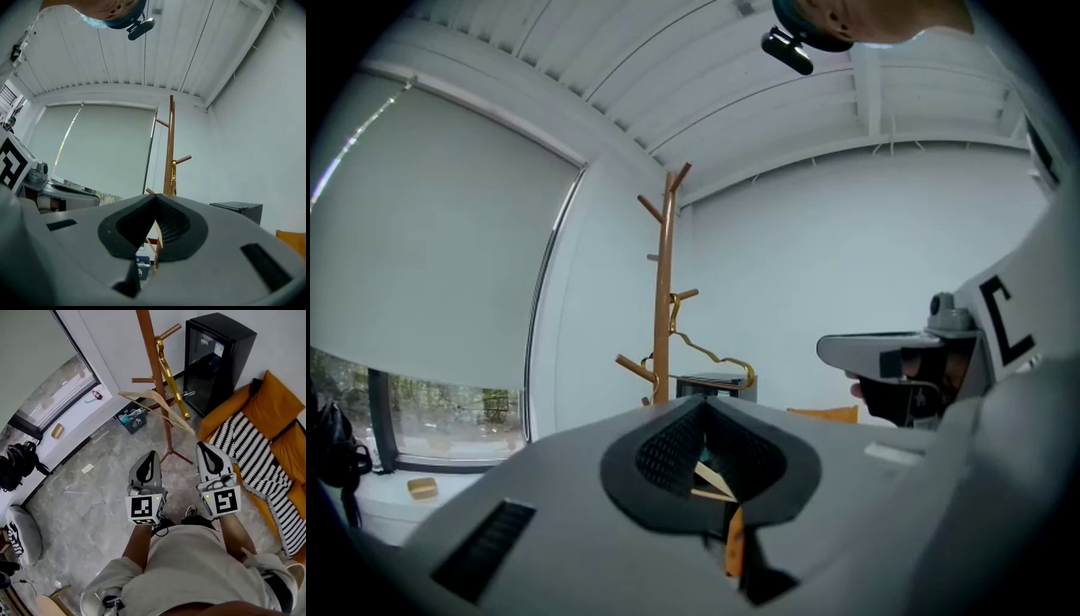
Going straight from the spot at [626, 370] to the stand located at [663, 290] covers 36.9 in.
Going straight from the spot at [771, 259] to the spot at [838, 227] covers 21.7 in.
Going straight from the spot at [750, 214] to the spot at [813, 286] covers 32.5 in.
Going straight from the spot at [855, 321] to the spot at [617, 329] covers 59.2 in.
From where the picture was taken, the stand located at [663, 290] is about 15.5 in away.
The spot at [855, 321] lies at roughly 35.6 in from the camera.
